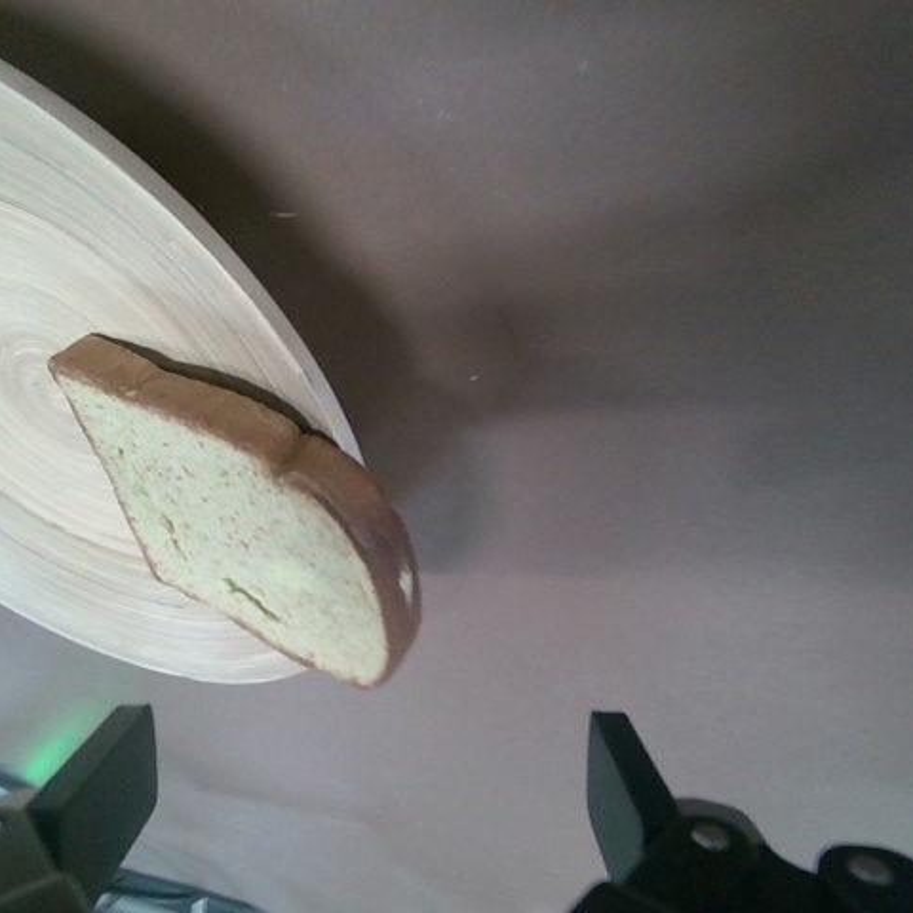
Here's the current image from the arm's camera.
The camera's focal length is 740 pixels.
the bread side relative to gripper (left/right) ... Left.
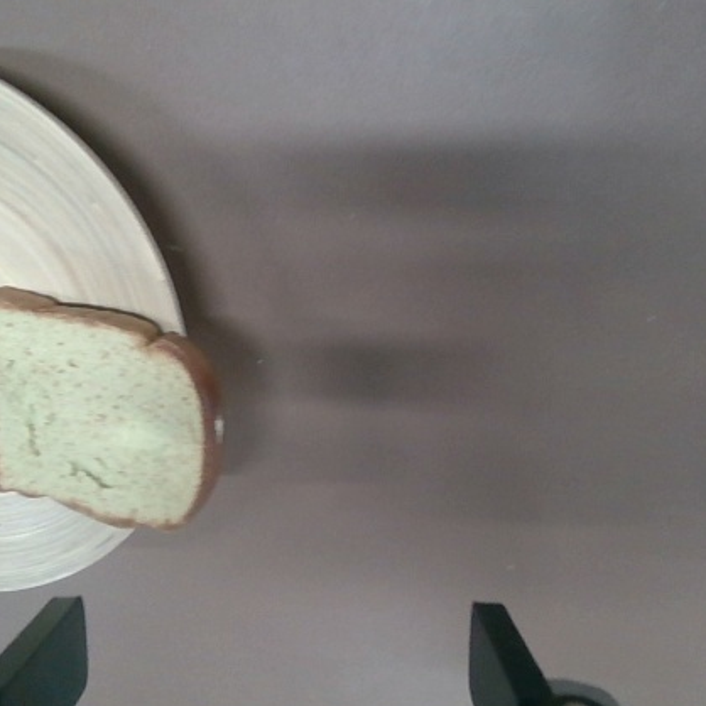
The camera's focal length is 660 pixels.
the bread side relative to gripper (left/right) ... Left.
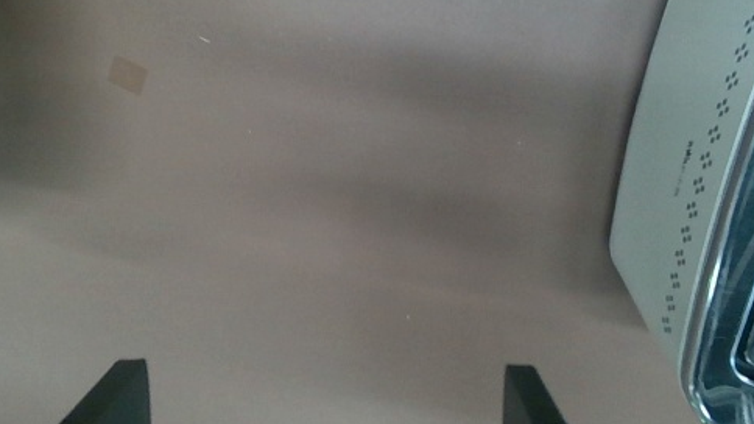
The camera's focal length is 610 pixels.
the toaster seen at <739, 226> side relative to gripper (left/right) ... Right.
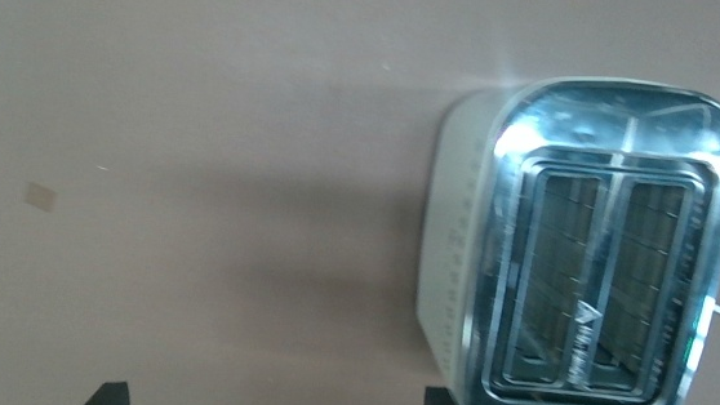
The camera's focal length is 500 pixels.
the toaster side relative to gripper (left/right) ... Right.
